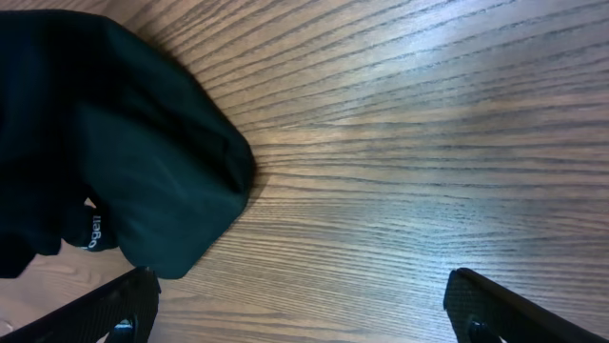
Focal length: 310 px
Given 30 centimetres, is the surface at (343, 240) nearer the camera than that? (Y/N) Y
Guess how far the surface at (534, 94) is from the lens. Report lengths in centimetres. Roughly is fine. around 14 centimetres
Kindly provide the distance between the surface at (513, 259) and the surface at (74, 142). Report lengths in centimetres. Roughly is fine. around 31 centimetres
